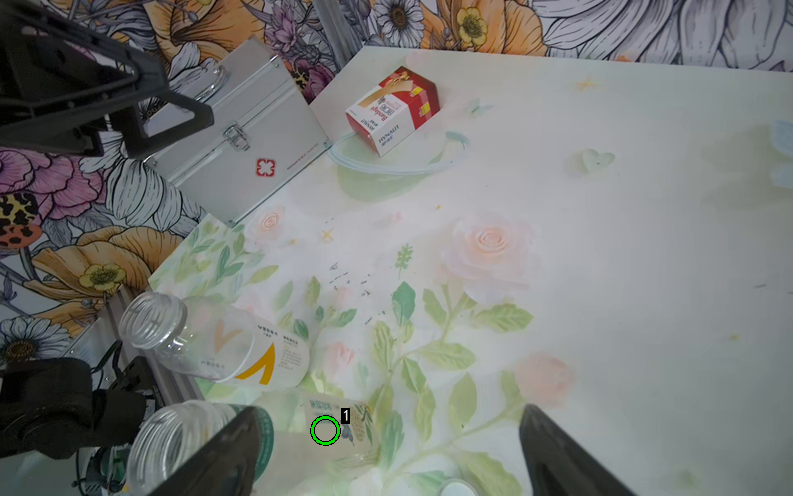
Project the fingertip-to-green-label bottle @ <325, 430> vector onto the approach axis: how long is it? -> Approximately 0.068 m
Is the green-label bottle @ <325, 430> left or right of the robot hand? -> Left
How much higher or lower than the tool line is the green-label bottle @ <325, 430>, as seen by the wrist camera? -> 0.109 m down
